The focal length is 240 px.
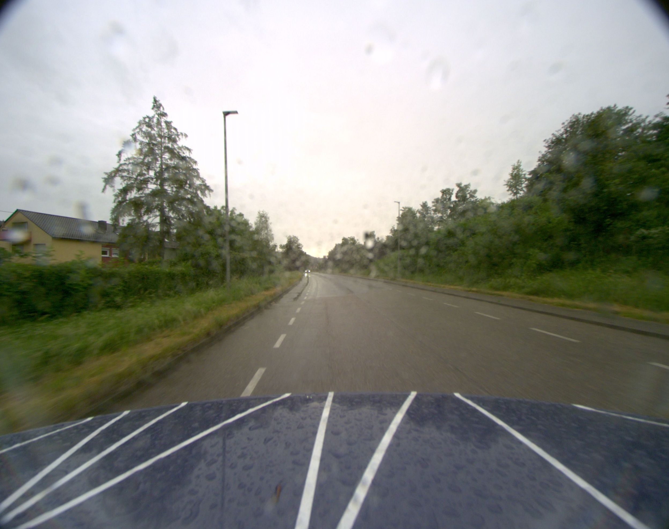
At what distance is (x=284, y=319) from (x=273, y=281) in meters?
8.08

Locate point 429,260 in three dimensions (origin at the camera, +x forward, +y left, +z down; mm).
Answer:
(23974, -9231, -341)

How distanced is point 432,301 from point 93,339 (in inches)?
429

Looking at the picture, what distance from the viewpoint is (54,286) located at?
6.58 metres

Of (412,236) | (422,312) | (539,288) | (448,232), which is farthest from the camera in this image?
(412,236)

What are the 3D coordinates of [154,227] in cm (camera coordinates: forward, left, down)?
(1825, 1353, -276)

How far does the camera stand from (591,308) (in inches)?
311

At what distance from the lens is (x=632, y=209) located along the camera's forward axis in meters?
9.65

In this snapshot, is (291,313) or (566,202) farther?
(566,202)

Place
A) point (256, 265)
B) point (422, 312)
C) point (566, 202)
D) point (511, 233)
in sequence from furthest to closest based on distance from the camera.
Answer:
point (256, 265), point (511, 233), point (566, 202), point (422, 312)

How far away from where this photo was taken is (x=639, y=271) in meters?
9.00

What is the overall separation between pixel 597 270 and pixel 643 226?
4.75 meters

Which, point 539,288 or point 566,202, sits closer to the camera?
point 539,288

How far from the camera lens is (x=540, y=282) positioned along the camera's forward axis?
1059cm

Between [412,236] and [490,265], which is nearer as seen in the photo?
[490,265]

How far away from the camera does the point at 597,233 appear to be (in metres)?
11.1

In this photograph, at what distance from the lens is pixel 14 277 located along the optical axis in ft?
18.9

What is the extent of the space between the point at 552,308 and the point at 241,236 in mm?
40609

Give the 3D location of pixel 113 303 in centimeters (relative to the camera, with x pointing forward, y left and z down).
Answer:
(805, 738, 130)

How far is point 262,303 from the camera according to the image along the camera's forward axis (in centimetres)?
920

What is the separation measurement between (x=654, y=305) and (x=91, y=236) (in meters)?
46.3

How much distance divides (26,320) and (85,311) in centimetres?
147

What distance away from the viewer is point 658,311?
6569 mm
